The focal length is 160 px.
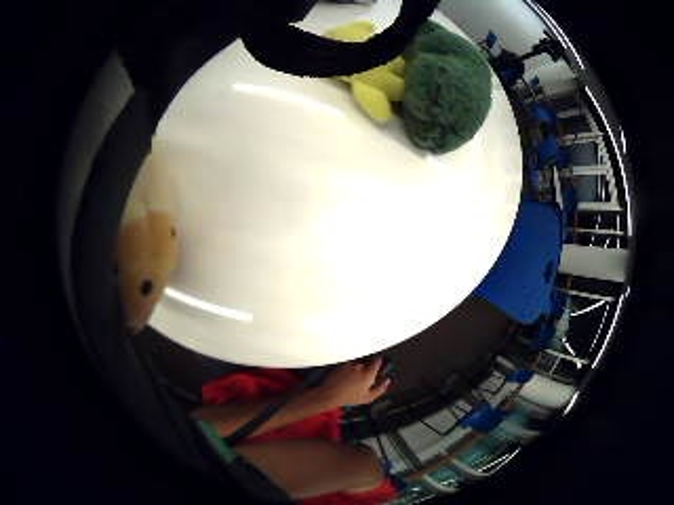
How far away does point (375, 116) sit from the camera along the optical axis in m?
0.106

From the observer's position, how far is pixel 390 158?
4.79 inches

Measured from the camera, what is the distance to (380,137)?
0.118 m

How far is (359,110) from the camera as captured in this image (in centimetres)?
11.2

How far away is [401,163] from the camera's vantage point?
0.125 metres
